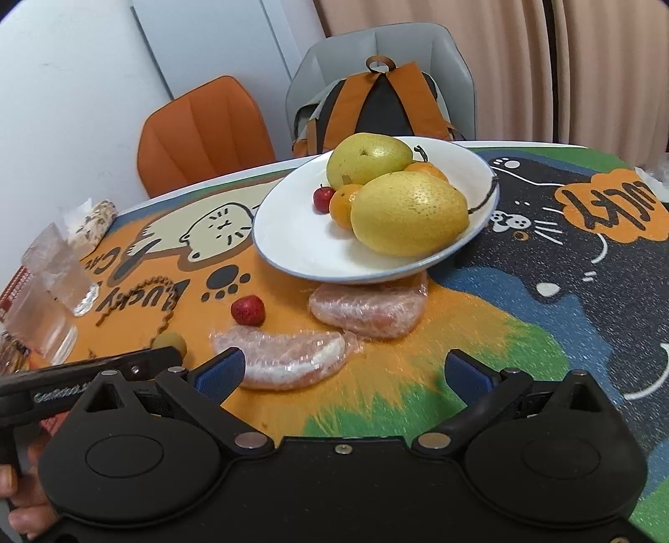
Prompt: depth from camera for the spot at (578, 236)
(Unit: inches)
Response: Around 8.0 in

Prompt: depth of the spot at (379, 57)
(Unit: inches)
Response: Around 21.2 in

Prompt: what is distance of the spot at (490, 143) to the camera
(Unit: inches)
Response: Around 13.4 in

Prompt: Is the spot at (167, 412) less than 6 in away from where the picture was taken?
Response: Yep

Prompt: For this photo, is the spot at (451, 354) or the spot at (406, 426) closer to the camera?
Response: The spot at (451, 354)

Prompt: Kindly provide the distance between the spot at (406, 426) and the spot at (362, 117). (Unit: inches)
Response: Around 23.4 in

